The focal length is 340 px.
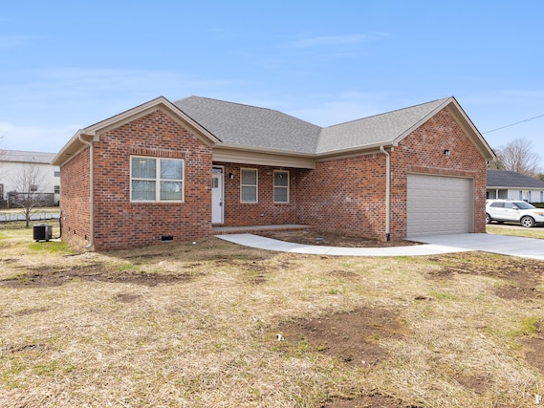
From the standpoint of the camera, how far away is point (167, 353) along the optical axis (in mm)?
3569

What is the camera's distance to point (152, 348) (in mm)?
3684

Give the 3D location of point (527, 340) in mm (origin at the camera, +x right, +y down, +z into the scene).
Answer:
(3003, 1608, 3985)

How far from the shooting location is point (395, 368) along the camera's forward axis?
3.28 meters

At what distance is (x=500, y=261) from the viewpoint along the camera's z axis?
9.06 m

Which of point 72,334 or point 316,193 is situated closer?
point 72,334

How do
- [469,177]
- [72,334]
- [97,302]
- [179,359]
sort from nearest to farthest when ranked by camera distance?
[179,359], [72,334], [97,302], [469,177]

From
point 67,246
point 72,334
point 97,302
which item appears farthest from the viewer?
point 67,246

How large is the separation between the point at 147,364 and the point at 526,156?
245 ft

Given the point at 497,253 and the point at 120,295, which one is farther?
the point at 497,253

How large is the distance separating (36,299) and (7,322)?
1.10 metres

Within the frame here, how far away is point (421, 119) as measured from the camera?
511 inches

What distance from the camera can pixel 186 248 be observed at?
34.6ft

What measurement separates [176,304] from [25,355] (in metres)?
2.03

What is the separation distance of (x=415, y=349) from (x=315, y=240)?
886 cm

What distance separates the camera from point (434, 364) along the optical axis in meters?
3.35

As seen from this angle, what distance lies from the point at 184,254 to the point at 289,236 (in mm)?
4860

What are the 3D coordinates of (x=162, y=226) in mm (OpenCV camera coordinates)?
(-3641, 760, 11451)

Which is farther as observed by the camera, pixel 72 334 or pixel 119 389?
pixel 72 334

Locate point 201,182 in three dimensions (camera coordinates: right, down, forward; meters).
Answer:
(-2.49, -0.74, 12.17)

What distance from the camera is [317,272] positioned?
291 inches

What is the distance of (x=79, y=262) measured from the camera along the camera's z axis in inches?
351

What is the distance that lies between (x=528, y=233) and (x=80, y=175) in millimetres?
19606
